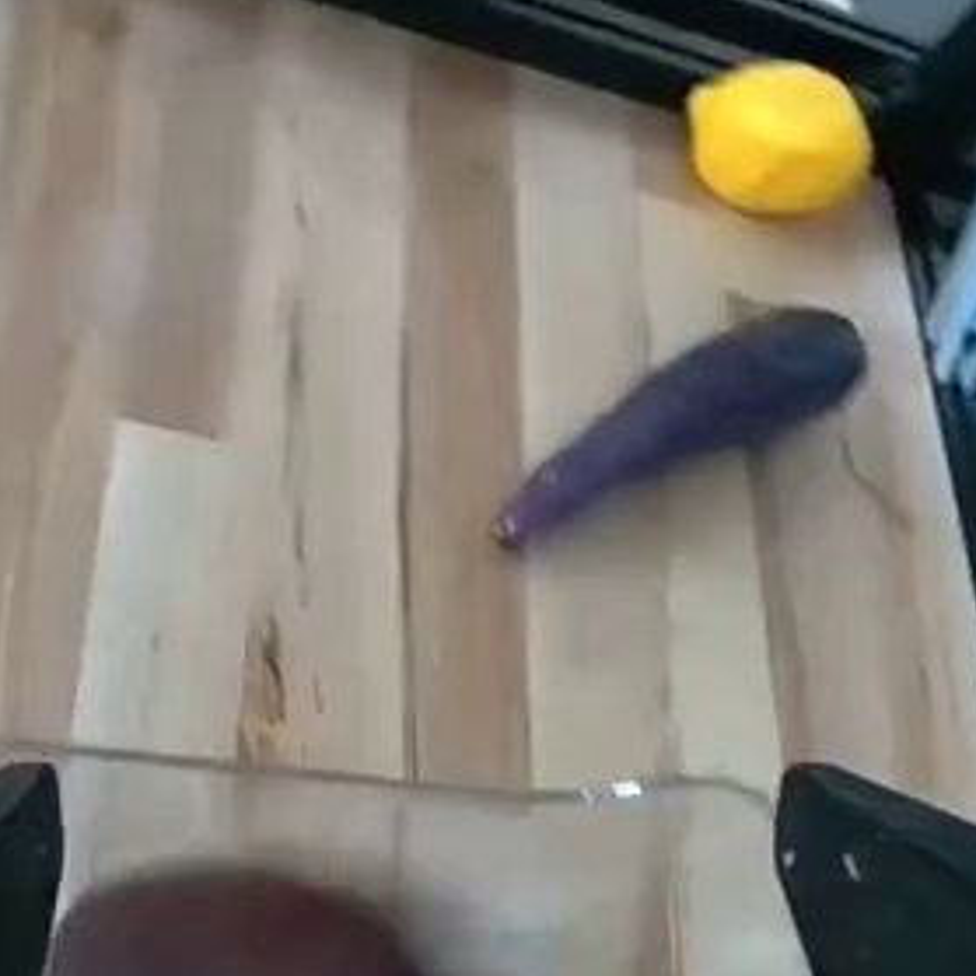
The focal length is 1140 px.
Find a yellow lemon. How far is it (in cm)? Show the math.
Position in the image: (778, 124)
Edge pixels: (690, 138), (869, 138)
Apparent size = 869 - 690 = 179 px
Real size: about 6.8 cm
Depth = focal length * real size / apparent size = 1140 * 6.8 / 179 = 43.3 cm
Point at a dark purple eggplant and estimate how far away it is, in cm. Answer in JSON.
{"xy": [778, 369], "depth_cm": 38.5}
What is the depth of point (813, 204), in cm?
45.1
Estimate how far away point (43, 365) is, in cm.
33.6
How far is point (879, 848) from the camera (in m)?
0.09
